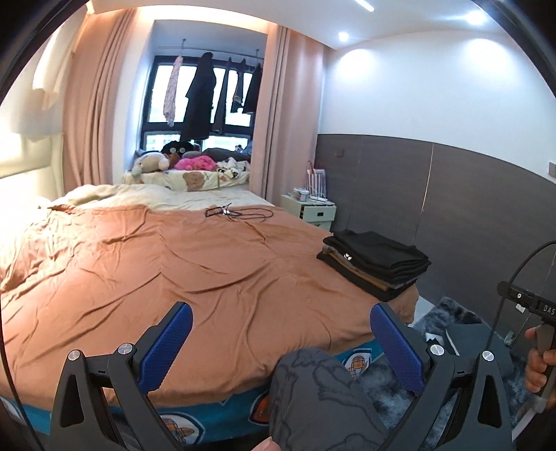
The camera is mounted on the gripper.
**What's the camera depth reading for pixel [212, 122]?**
About 202 cm.

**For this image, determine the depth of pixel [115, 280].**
About 51 cm.

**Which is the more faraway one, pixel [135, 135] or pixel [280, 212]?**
Pixel [135, 135].

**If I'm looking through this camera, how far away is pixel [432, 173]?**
About 121 cm.

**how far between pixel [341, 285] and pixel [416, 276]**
About 29 cm.

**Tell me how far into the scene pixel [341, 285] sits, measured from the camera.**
About 66 cm.

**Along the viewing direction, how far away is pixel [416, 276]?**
About 65 cm.

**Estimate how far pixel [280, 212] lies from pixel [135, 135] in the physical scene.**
About 186 cm.

